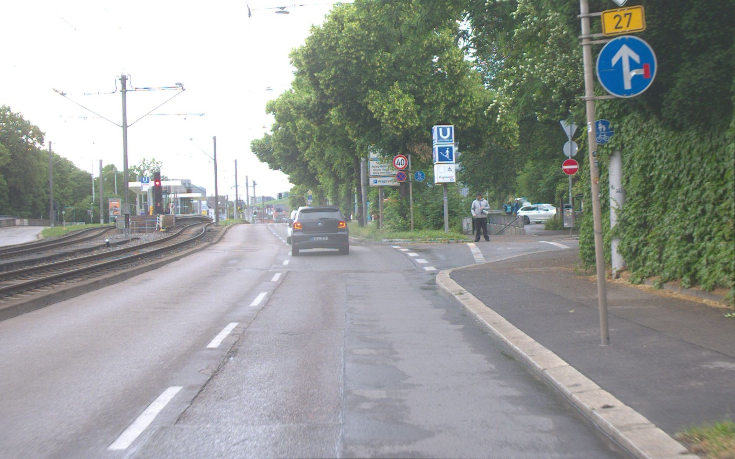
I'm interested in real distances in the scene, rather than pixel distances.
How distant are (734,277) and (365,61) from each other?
122 ft

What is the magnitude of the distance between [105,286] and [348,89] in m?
30.6

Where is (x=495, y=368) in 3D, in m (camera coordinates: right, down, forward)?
(1.26, 1.38, 12.60)

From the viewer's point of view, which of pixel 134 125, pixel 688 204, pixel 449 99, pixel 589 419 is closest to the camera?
pixel 589 419

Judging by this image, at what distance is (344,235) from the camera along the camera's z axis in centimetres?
3653

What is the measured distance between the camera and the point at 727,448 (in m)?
7.58

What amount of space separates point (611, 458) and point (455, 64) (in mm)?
44855

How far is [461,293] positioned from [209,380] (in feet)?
34.9

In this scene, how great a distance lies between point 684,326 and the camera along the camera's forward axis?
14.5 m

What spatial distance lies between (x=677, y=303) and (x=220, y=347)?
6358mm

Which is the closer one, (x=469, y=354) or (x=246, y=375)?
(x=246, y=375)

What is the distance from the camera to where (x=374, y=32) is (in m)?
52.5

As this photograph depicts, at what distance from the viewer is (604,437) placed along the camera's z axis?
30.0ft

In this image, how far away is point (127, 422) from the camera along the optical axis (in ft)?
31.7

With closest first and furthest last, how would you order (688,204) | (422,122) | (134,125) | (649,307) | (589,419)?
1. (589,419)
2. (649,307)
3. (688,204)
4. (422,122)
5. (134,125)

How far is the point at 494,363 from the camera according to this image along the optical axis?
13.1 m

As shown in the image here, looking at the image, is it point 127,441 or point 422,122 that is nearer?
point 127,441

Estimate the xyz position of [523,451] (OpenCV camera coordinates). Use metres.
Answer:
(1.03, 1.46, 8.47)

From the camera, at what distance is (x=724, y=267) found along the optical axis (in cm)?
1732

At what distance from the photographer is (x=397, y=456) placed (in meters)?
8.27

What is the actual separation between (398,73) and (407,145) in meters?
3.76

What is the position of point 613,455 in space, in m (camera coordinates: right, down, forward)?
(1.63, 1.50, 8.57)

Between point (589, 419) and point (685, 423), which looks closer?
point (685, 423)
